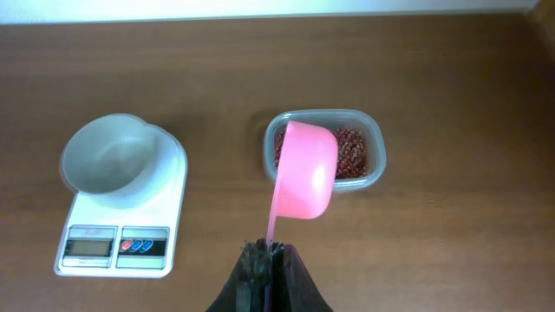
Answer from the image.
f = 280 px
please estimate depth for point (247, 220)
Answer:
about 41.5 cm
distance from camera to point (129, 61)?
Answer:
about 56.2 cm
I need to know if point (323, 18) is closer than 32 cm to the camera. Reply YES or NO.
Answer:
NO
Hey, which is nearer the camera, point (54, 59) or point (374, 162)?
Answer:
point (374, 162)
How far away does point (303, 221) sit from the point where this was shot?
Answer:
about 41.5 cm
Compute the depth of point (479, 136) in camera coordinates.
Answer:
about 48.0 cm
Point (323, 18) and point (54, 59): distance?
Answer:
about 56.6 cm
